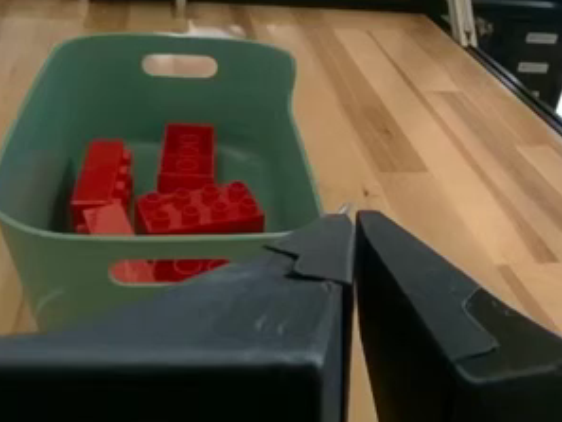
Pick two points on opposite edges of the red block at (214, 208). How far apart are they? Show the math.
True size ≈ 6.5 cm
Edges: (137, 208), (258, 208)
Size in the image = 258 - 137 = 121 px
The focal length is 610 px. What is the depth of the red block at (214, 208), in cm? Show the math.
Distance = focal length · true size / size in the image = 610 · 6.5 / 121 = 32.8 cm
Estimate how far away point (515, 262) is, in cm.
36.0
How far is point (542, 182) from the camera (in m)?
0.447
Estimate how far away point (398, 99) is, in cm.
55.0
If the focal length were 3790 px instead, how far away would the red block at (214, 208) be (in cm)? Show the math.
Distance = focal length · true size / size in the image = 3790 · 6.5 / 121 = 203.6 cm
